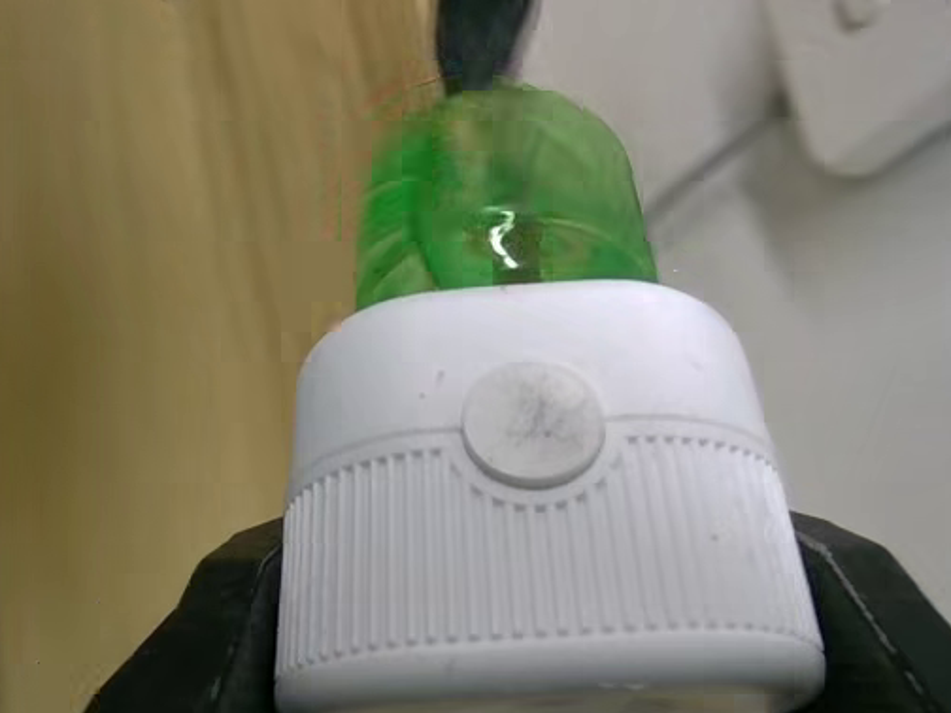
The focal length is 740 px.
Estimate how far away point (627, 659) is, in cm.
6.1
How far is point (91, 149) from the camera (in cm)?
31.6
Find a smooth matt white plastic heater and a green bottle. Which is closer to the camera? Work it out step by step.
Smooth matt white plastic heater: at (540, 561), depth ≈ 6.3 cm
Green bottle: at (502, 187), depth ≈ 10.0 cm
Compare the depths: 6.3 < 10.0
Closer: smooth matt white plastic heater
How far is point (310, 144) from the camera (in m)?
0.36
